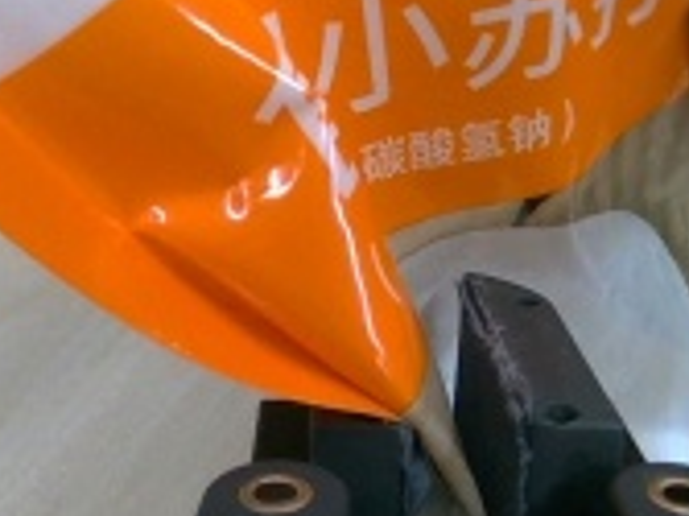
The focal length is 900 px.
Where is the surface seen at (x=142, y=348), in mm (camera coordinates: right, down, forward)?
(-40, 18, 177)

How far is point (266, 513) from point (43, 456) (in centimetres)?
10.3

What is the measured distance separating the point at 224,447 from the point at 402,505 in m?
0.090

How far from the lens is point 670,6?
3.20 inches

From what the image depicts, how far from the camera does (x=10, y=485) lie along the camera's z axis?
0.502 feet

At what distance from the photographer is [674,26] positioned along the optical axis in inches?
3.36

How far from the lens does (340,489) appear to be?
71 millimetres

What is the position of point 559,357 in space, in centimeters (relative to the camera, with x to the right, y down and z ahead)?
(2.1, 1.0, 8.7)

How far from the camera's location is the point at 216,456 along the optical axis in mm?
165

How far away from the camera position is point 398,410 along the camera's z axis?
0.271ft

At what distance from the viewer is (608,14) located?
0.080 metres

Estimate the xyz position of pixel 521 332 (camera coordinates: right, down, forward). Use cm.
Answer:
(1.8, 0.8, 9.2)

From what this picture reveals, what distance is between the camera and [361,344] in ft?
0.257

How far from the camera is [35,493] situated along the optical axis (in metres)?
0.153
